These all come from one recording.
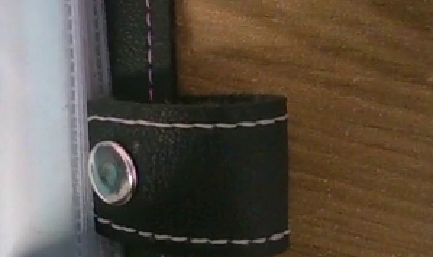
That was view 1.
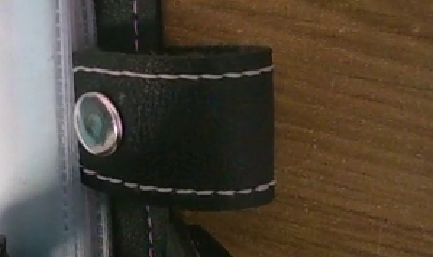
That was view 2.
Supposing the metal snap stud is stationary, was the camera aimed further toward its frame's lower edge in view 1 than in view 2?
no
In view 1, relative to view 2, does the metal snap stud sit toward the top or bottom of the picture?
bottom
